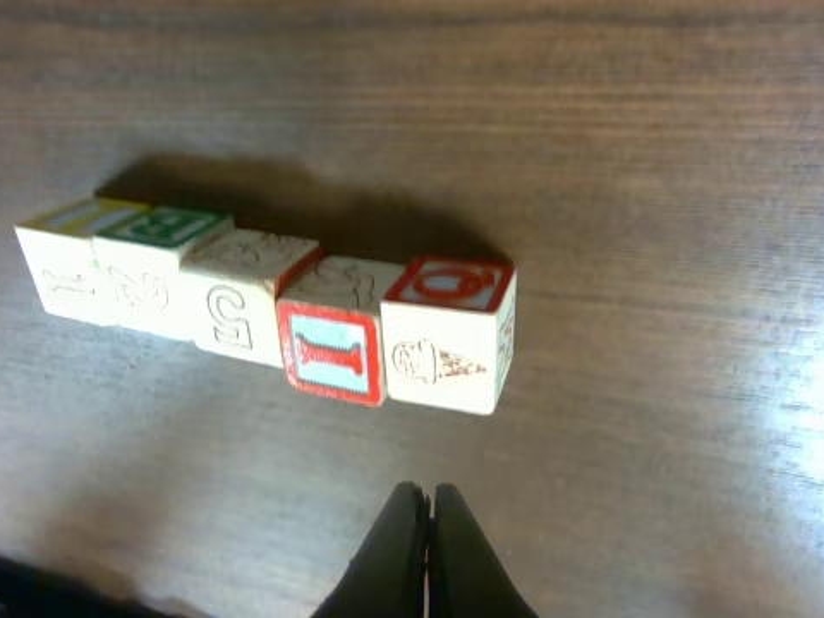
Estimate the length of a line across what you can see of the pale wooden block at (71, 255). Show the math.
Real size ≈ 3.9 cm
Edge pixels: (57, 315), (86, 200)
Size in the image = sqrt((86 - 57)^2 + (315 - 200)^2) = 119 px
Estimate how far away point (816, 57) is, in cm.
11.3
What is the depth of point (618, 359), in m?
0.160
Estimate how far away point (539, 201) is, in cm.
14.5
